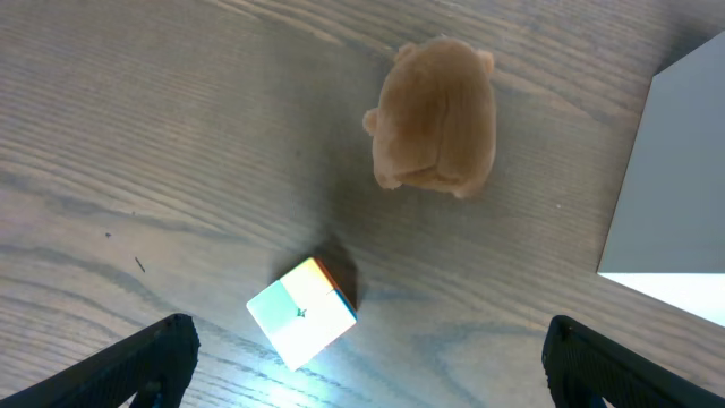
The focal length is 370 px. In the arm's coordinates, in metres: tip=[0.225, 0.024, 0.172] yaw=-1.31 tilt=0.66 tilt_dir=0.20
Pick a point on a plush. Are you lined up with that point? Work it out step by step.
Plush: at (428, 125)
Spot straight below the gripper: (352, 303)
Offset right in the image ≈ 0.044 m
Offset up in the image ≈ 0.107 m
Image right, in the arm's axes = (cos(yaw), sin(yaw)) = (cos(-1.31), sin(-1.31)) = (0.258, -0.966)
Image up, in the arm's axes = (-sin(yaw), cos(yaw)) = (0.966, 0.258)
Move = offset right · image right + offset up · image up = 0.044 · (0.258, -0.966) + 0.107 · (0.966, 0.258) = (0.115, -0.015) m
Target = tip + move = (0.225, 0.024) + (0.115, -0.015) = (0.340, 0.009) m
Length of the move = √(0.115² + (-0.015)²) = 0.116 m
Lined up (within 0.02 m)? 0.116 ≥ 0.02, so no
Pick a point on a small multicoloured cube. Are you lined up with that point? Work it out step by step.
Small multicoloured cube: at (300, 309)
Spot straight below the gripper: (352, 303)
Offset right in the image ≈ -0.031 m
Offset up in the image ≈ -0.004 m
Image right, in the arm's axes = (cos(yaw), sin(yaw)) = (cos(-1.31), sin(-1.31)) = (0.258, -0.966)
Image up, in the arm's axes = (-sin(yaw), cos(yaw)) = (0.966, 0.258)
Move = offset right · image right + offset up · image up = -0.031 · (0.258, -0.966) + (-0.004) · (0.966, 0.258) = (-0.012, 0.029) m
Target = tip + move = (0.225, 0.024) + (-0.012, 0.029) = (0.213, 0.053) m
Length of the move = √((-0.012)² + 0.029²) = 0.031 m
Lined up (within 0.02 m)? 0.031 ≥ 0.02, so no
